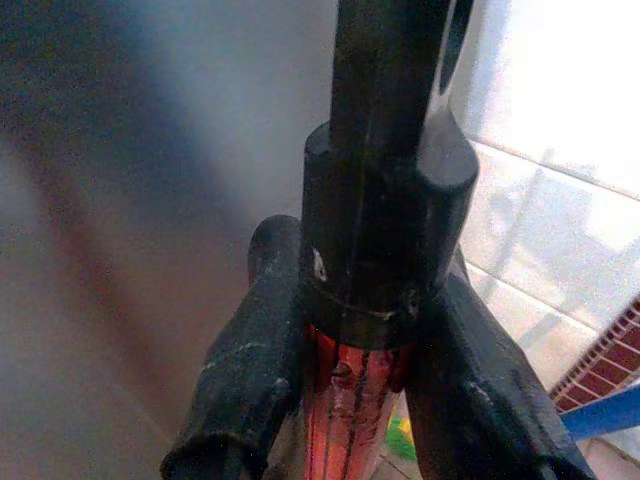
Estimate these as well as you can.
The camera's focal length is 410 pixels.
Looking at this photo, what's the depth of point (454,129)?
About 60 millimetres

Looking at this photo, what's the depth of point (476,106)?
About 499 millimetres

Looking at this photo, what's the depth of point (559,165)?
About 474 millimetres

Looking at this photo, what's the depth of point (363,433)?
About 86 millimetres

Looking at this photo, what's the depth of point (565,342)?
About 636 millimetres

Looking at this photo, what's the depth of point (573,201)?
About 489 millimetres

